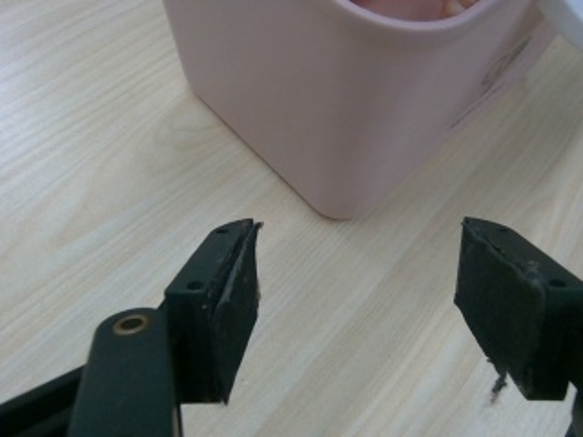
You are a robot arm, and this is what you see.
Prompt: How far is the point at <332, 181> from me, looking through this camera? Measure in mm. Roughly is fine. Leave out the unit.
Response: 185

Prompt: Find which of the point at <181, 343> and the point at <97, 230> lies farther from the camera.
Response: point at <97, 230>

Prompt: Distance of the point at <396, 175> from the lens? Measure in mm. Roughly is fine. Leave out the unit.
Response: 203

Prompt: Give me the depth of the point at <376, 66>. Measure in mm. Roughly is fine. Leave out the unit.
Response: 117

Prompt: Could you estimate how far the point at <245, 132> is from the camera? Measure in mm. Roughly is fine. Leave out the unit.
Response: 223

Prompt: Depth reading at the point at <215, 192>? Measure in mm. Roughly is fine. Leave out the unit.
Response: 223

